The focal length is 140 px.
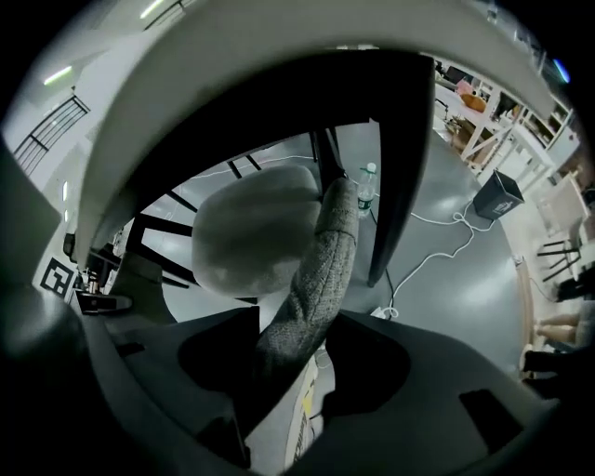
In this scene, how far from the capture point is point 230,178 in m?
1.195

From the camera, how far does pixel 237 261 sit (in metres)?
0.320

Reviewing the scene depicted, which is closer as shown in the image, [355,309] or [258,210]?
[258,210]

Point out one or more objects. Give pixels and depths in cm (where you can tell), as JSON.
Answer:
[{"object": "white cable", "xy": [430, 257]}, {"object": "black box", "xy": [500, 195]}, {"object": "backrest", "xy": [316, 288]}, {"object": "water bottle", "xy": [369, 181]}, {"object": "seat", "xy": [257, 232], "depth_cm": 25.5}]

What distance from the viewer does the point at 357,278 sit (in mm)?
624

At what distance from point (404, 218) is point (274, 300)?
2.279 feet

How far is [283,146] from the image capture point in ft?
3.779

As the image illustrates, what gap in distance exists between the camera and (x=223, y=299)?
0.778 meters

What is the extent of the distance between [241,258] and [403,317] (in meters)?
0.727

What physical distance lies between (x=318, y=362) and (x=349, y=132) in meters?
1.668

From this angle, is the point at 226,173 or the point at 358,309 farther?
the point at 226,173

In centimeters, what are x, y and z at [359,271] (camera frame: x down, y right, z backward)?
(15.0, 31.7, -63.6)

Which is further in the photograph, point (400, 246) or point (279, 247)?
point (400, 246)

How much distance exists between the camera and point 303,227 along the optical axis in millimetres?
228

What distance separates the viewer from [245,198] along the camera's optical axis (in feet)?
0.982

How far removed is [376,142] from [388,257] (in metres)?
1.157

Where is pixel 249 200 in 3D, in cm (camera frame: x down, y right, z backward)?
(-8.8, -9.8, -29.3)

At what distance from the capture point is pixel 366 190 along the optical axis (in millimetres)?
542
